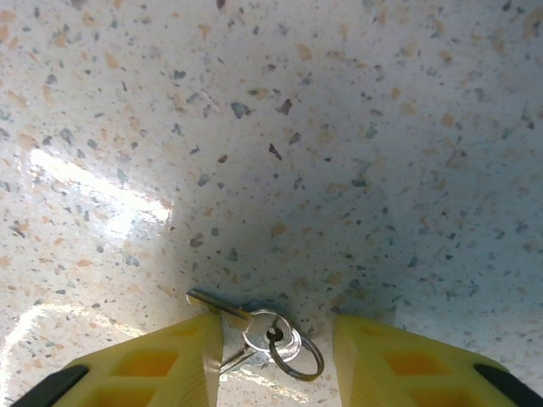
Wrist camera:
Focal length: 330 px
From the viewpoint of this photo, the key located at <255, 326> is 9 centimeters away.
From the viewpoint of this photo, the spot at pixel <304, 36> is 7 centimeters away.
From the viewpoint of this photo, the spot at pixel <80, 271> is 9 centimeters away.
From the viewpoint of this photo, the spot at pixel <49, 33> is 7 centimeters away.
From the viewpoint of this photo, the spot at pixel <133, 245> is 8 centimeters away.
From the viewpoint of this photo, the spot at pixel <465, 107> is 7 centimeters away.
